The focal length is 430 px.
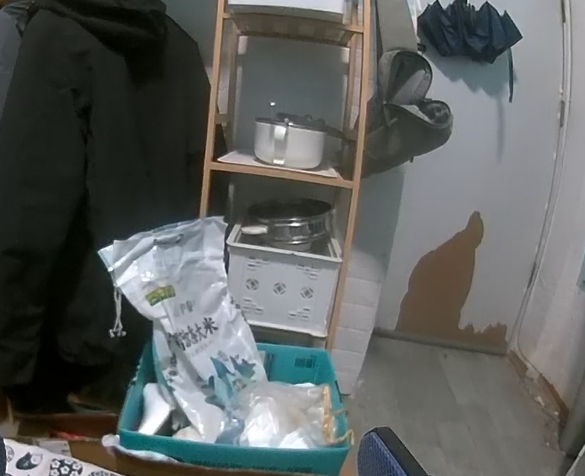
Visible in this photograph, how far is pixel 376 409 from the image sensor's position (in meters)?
1.267

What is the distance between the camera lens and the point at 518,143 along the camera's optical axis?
5.036ft

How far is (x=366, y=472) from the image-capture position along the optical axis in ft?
0.331

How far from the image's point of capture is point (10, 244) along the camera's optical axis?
55.0 cm

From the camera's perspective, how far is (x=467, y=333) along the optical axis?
1.748 meters

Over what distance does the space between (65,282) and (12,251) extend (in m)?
0.131

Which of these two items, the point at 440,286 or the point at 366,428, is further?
the point at 440,286

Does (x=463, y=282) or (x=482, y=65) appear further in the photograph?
(x=463, y=282)

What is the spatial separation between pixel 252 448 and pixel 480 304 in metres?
1.458

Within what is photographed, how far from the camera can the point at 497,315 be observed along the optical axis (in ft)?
5.660

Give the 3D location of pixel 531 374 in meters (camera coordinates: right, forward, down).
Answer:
(1.061, 1.565, 0.506)

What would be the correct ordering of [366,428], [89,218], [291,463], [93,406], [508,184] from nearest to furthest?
[291,463] → [89,218] → [93,406] → [366,428] → [508,184]

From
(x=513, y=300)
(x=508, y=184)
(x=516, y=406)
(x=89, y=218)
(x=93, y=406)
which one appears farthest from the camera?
(x=513, y=300)

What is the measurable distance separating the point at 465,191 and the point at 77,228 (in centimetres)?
141.9

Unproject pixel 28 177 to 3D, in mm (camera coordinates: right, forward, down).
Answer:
(-396, 567, -109)

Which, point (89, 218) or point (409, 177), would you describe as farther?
point (409, 177)

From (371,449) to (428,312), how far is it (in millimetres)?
1735

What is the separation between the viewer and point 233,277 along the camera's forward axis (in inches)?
32.12

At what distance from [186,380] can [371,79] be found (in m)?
0.750

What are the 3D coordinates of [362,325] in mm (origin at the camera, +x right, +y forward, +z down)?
(210, 1220, 243)

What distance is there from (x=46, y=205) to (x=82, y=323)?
9.21 inches

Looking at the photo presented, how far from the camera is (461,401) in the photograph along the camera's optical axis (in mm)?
1372

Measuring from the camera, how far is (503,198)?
5.240 feet
